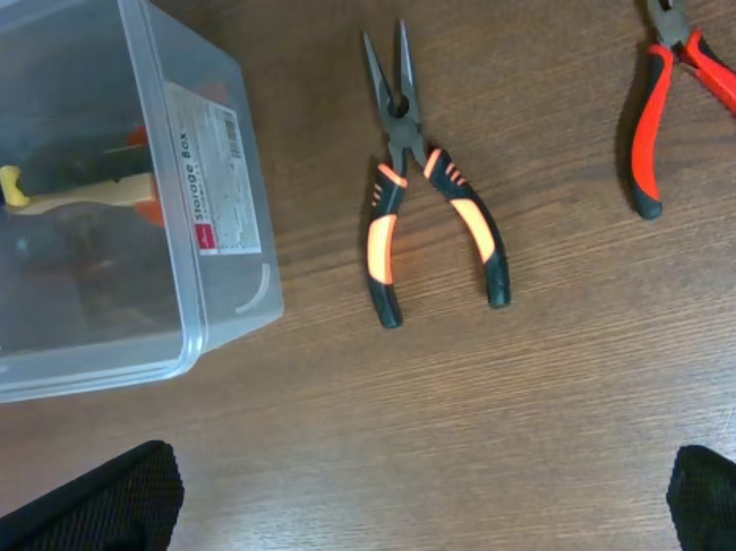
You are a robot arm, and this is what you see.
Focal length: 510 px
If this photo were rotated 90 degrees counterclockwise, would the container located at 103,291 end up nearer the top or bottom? bottom
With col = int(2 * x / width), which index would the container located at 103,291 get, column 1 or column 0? column 0
